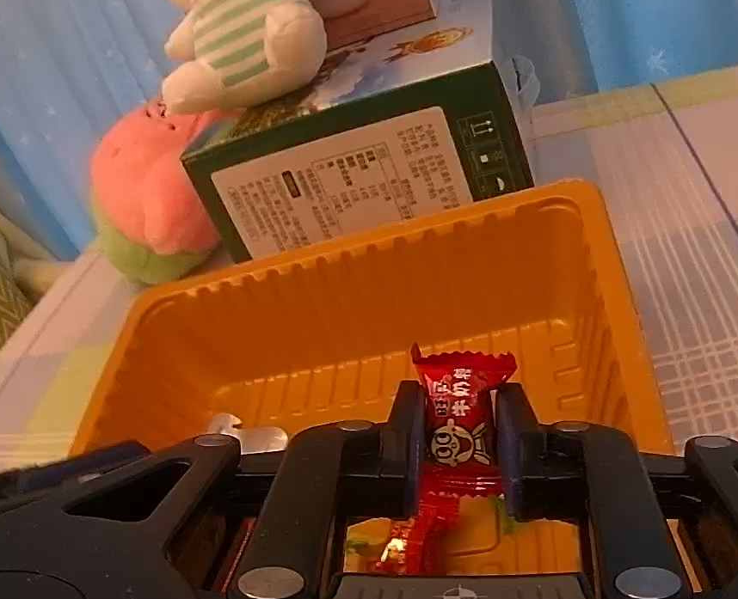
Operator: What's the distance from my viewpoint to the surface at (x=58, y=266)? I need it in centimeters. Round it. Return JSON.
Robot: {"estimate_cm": 120}
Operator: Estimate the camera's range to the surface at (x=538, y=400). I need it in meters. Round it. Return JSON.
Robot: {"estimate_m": 0.29}
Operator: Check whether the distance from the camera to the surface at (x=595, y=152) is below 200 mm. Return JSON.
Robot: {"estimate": false}
